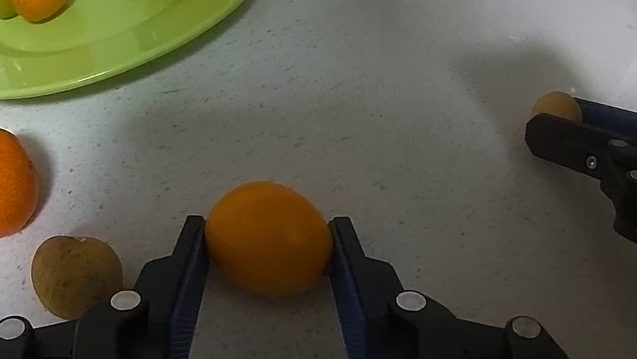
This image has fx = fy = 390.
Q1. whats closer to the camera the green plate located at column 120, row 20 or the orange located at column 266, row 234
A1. The orange

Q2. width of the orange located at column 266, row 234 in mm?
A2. 34 millimeters

